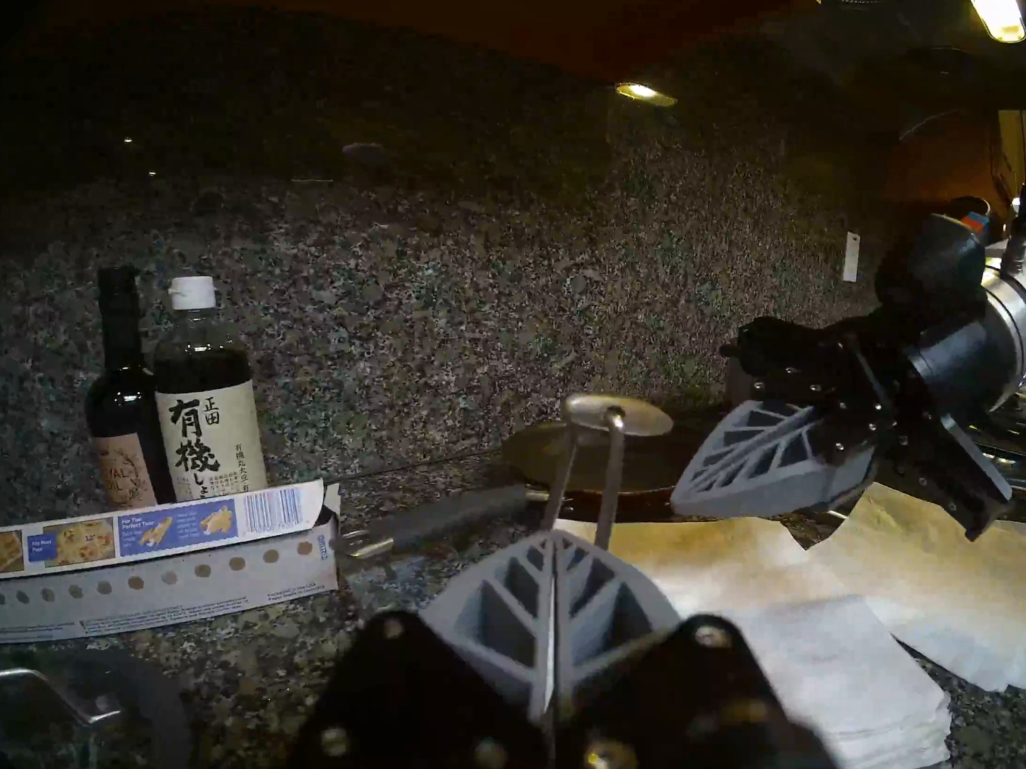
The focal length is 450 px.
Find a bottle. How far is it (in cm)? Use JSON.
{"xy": [203, 374], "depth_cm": 28.0}
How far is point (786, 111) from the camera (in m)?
0.739
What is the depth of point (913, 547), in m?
0.323
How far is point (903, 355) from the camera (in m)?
0.167
